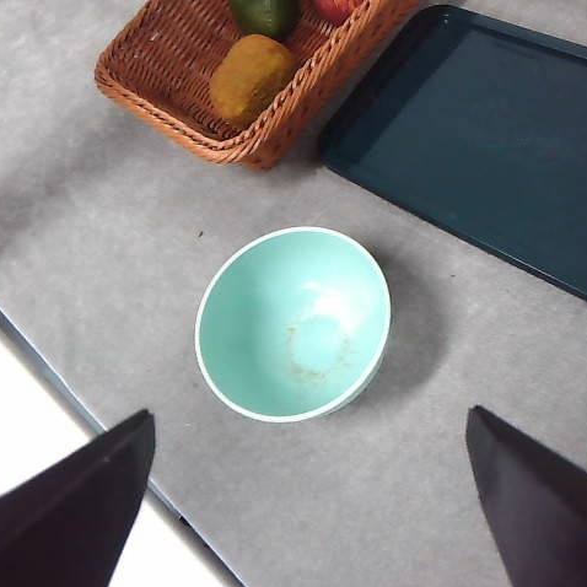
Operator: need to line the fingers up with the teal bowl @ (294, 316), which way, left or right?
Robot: left
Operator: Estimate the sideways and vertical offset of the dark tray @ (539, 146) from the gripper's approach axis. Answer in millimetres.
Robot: right by 152 millimetres; up by 29 millimetres
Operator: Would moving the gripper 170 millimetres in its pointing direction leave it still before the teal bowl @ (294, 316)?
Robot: yes
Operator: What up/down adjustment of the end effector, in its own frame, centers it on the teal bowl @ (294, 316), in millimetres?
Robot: down by 77 millimetres
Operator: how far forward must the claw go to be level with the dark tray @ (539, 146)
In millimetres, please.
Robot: 275 millimetres
